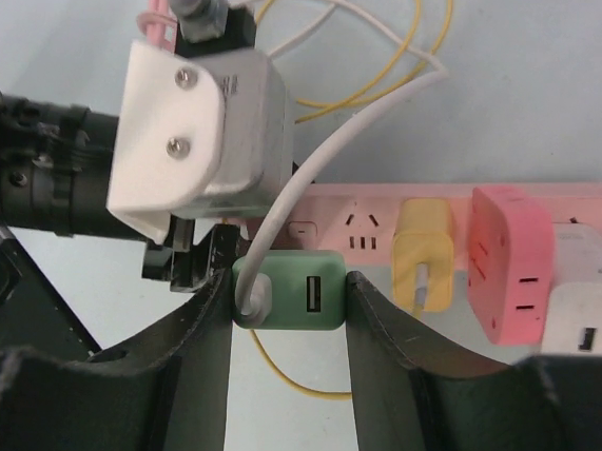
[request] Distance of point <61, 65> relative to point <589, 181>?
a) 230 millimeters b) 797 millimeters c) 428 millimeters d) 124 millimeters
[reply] c
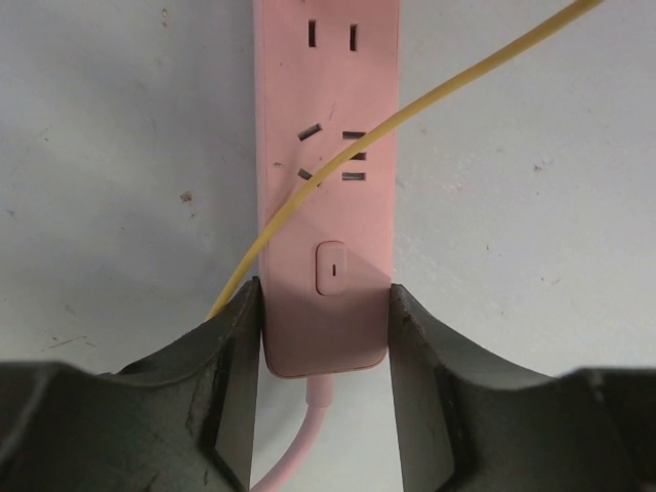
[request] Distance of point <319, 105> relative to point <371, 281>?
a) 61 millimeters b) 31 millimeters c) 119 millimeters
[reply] a
